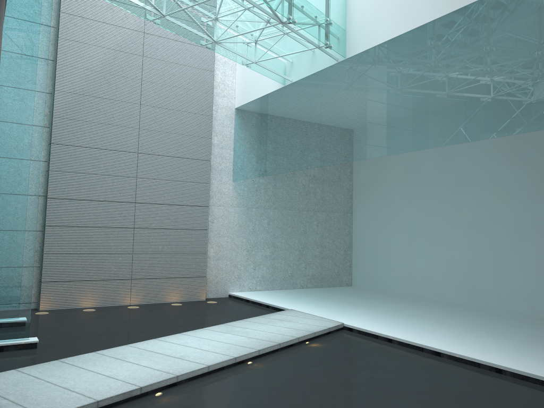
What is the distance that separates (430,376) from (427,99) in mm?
2142

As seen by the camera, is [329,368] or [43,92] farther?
[43,92]

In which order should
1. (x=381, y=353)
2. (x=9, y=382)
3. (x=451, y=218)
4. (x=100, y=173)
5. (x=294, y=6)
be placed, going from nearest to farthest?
(x=9, y=382), (x=381, y=353), (x=294, y=6), (x=100, y=173), (x=451, y=218)

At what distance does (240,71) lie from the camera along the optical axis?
680cm

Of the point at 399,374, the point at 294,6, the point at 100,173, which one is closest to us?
the point at 399,374

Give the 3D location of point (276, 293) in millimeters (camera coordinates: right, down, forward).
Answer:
(64, 1498, 6665)

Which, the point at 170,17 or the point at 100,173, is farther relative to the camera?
the point at 100,173

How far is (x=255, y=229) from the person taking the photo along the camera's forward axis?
6.92 metres

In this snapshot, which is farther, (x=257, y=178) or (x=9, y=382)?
(x=257, y=178)

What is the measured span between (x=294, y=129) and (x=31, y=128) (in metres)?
2.83

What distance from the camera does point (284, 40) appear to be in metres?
5.13

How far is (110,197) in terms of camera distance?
5.66 meters

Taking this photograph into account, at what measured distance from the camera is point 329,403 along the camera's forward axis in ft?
8.43

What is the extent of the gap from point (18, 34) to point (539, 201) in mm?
5449

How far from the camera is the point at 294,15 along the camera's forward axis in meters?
4.05

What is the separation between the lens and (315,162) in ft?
16.8

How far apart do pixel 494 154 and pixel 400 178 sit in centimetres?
153

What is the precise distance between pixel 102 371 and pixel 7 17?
2769mm

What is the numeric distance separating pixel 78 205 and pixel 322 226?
3.75 metres

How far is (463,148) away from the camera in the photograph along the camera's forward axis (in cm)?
622

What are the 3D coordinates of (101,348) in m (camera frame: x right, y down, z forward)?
(-1.31, 1.24, 3.61)

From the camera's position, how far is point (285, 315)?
4925 millimetres

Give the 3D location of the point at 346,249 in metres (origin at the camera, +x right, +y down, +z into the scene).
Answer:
(1.23, 1.03, 7.82)
